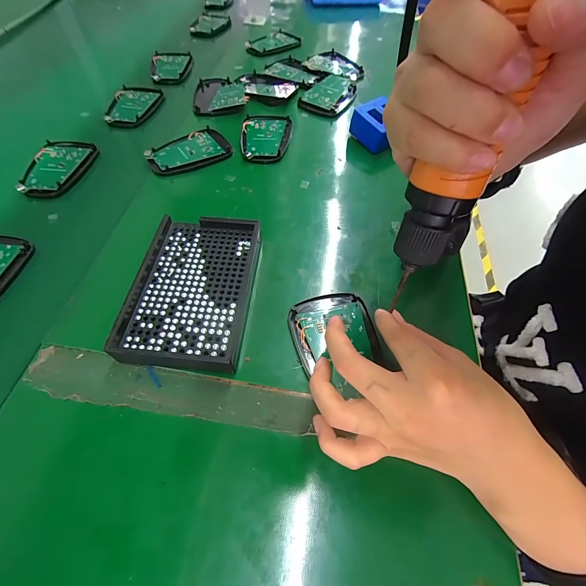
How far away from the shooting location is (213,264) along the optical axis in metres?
0.255

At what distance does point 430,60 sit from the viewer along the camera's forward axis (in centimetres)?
11.4

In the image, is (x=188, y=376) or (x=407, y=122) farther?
(x=188, y=376)

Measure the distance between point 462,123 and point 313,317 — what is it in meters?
0.156

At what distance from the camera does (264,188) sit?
333mm

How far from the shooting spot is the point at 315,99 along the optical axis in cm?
42.5

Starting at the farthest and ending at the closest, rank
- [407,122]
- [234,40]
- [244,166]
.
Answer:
[234,40], [244,166], [407,122]

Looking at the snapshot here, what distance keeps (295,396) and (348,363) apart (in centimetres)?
6.7

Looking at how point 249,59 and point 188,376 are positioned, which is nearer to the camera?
point 188,376

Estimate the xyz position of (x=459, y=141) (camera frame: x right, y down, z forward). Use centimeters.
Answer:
(6.7, -6.0, 12.0)

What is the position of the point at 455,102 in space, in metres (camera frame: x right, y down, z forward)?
(0.061, -0.071, 0.113)

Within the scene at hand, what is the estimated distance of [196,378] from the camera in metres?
0.214

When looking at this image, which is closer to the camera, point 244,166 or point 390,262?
point 390,262

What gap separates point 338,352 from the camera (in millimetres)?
166

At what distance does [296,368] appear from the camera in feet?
0.719

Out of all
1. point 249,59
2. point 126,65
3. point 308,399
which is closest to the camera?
point 308,399

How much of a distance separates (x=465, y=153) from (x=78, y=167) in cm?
40.0

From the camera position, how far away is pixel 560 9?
9.1 cm

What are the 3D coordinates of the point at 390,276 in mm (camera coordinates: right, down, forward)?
(89, -14, 267)

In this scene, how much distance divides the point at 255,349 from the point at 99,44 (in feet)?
2.740

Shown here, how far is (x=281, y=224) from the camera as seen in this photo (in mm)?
303

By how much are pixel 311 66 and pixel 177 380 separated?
0.520 m

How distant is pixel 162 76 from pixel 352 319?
1.612ft
